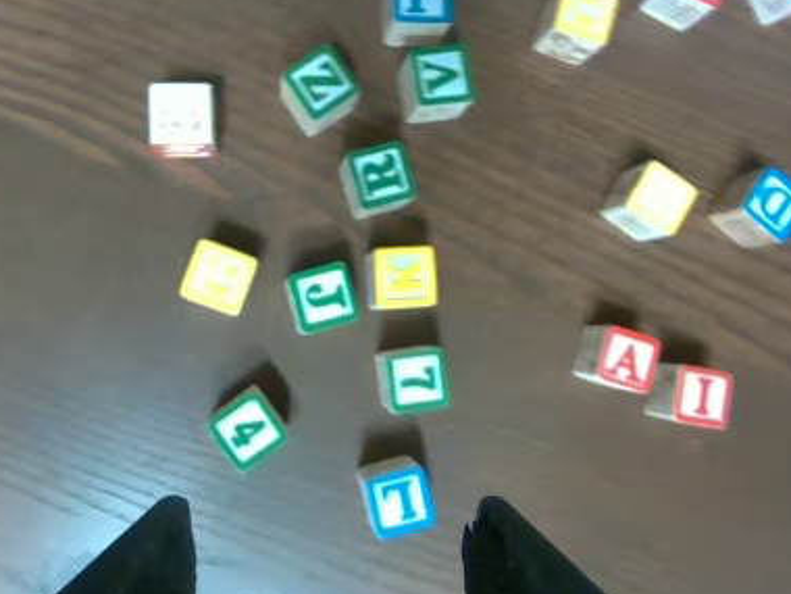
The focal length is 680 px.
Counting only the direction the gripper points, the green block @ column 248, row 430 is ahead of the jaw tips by 19.5 cm.
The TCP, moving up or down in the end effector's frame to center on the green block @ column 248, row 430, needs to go 13.0 cm down.
